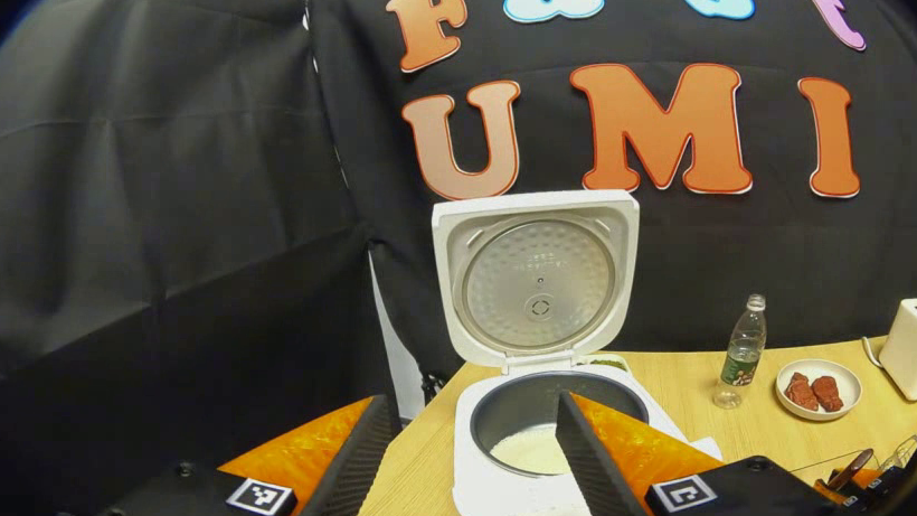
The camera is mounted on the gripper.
How much is the width of the white lid located at 536,251?
about 0.244 m
